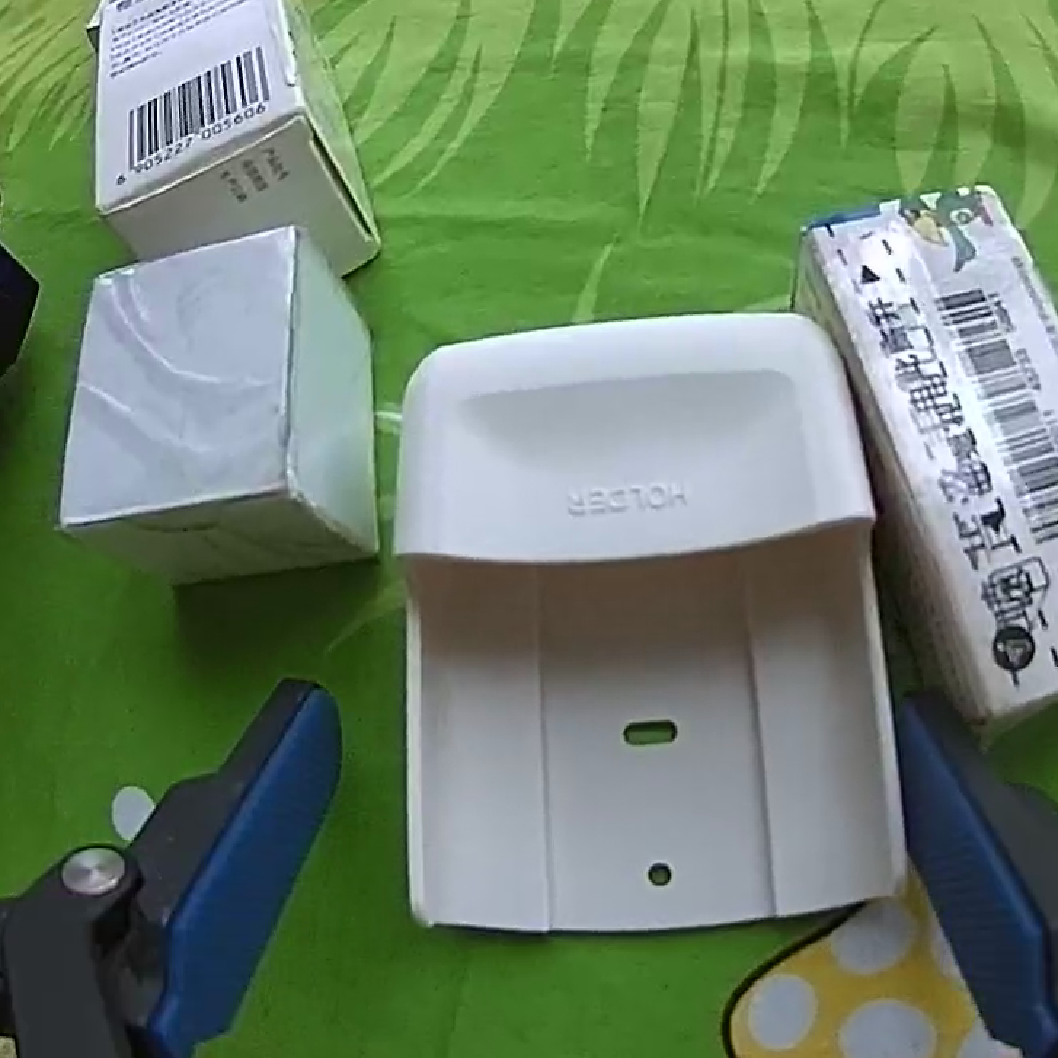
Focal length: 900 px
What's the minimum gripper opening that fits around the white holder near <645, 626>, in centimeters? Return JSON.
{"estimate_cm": 6.2}
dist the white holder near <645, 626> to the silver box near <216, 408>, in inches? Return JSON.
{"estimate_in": 2.6}
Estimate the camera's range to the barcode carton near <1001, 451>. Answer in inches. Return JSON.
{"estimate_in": 4.2}
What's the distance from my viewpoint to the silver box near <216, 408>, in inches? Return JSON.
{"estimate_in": 4.4}
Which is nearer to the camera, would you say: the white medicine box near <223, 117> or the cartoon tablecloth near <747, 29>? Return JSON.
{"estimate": "white medicine box"}
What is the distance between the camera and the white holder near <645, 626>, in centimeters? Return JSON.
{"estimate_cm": 12.5}
